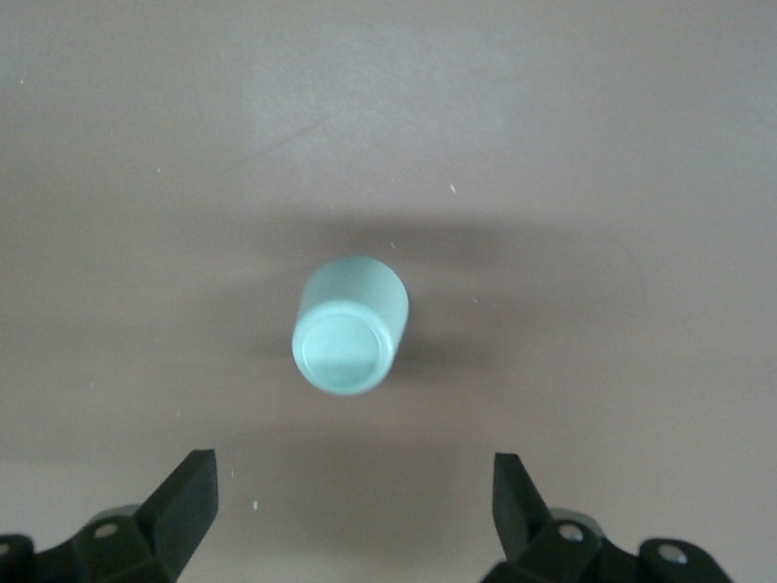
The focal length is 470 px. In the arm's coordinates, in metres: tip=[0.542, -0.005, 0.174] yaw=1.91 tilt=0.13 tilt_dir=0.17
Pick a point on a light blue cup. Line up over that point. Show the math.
Light blue cup: pixel (355, 306)
Going straight down, the gripper lands at: (373, 357)
Error right in the image ≈ -0.010 m
Error up in the image ≈ 0.029 m
Image right, in the arm's axes = (cos(yaw), sin(yaw)) = (cos(1.91), sin(1.91)) = (-0.333, 0.943)
Image up, in the arm's axes = (-sin(yaw), cos(yaw)) = (-0.943, -0.333)
Move = error right × image right + error up × image up = -0.010 × (-0.333, 0.943) + 0.029 × (-0.943, -0.333) = (-0.024, -0.019) m
New position = tip + move = (0.542, -0.005) + (-0.024, -0.019) = (0.518, -0.024) m
Length of the move = √((-0.024)² + (-0.019)²) = 0.031 m
Lined up before the move (within 0.02 m)? 0.031 ≥ 0.02, so no
